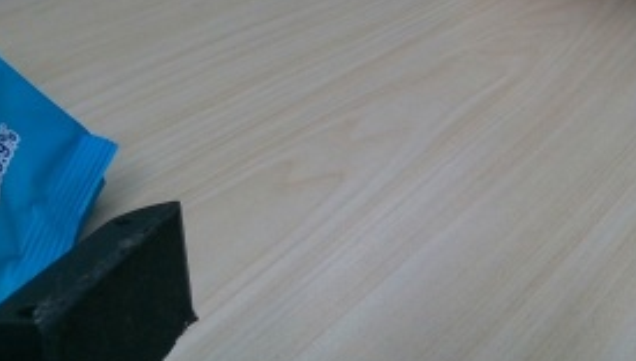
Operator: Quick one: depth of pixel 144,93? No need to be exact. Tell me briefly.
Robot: Roughly 261 millimeters.
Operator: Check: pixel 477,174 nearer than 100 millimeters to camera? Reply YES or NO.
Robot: NO
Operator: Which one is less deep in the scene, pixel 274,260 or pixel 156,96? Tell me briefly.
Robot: Pretty sure it's pixel 274,260.
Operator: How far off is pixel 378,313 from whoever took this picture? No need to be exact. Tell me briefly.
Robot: About 158 millimeters from the camera.
